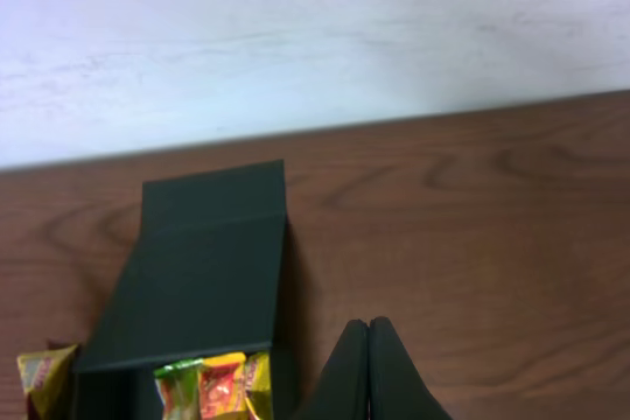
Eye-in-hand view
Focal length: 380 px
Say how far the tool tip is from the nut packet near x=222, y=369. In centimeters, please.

36.0cm

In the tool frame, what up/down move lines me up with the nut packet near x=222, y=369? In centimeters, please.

24.7cm down

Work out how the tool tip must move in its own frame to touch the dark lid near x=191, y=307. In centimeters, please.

18.3cm left, 19.1cm down, 24.7cm forward

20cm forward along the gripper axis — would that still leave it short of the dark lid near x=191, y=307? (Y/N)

Y

